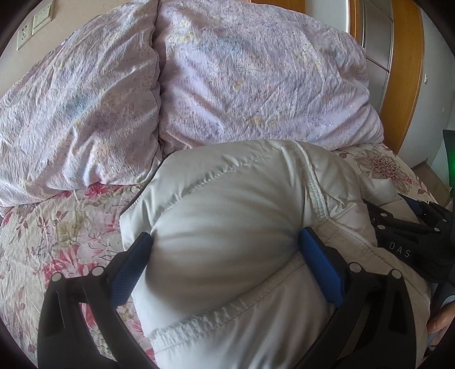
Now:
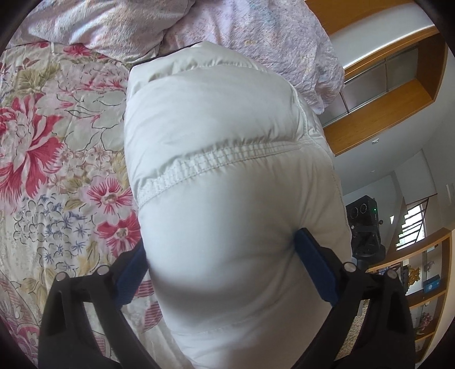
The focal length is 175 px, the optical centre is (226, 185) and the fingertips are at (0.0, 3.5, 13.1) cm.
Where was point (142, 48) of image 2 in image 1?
[144, 164]
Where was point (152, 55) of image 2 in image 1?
[157, 163]
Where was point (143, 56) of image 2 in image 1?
[150, 170]
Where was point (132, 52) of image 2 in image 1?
[137, 172]
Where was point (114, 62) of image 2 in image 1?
[129, 189]
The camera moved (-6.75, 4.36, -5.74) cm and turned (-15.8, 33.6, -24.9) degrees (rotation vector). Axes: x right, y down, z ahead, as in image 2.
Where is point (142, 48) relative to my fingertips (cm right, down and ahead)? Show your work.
Same point in image 1: (144, 164)
Lens distortion: too large to triangulate
Depth ≈ 17.2 cm
Right of the camera ≈ -12.1 cm
Down from the camera ≈ -19.8 cm
From the fingertips = (right, down, depth) − fingertips = (-12.1, -19.8, 17.2) − (0.0, 3.5, 13.1) = (-12.1, -23.3, 4.1) cm
Between the fingers? no
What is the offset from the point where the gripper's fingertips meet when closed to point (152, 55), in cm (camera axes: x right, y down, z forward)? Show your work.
Same point in image 1: (157, 163)
Lens distortion: too large to triangulate
Depth ≈ 19.2 cm
Right of the camera ≈ -11.2 cm
Down from the camera ≈ -19.8 cm
From the fingertips = (right, down, depth) − fingertips = (-11.2, -19.8, 19.2) − (0.0, 3.5, 13.1) = (-11.2, -23.3, 6.1) cm
Between the fingers? no
